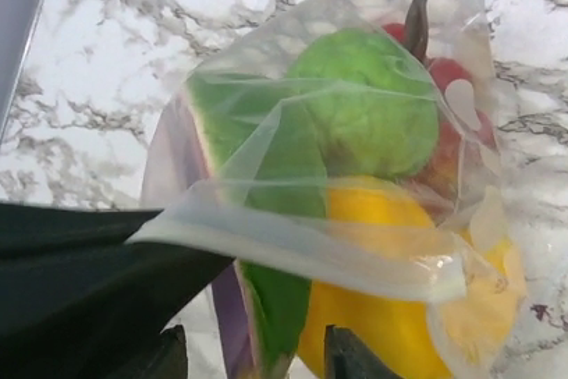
### left or right of the gripper, the bag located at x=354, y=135?
right

### How far forward of the tool tip is the bag, along the tool axis? No need to be exact.
0.08 m

